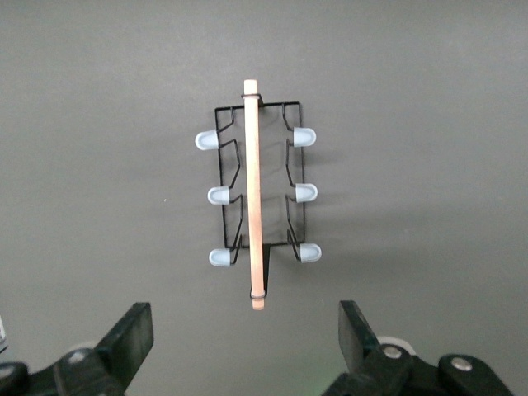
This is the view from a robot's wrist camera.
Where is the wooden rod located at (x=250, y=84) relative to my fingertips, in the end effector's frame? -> 0.6 centimetres left, 16.5 centimetres up, 17.1 centimetres forward
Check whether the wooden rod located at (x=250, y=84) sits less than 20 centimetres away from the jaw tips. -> Nope
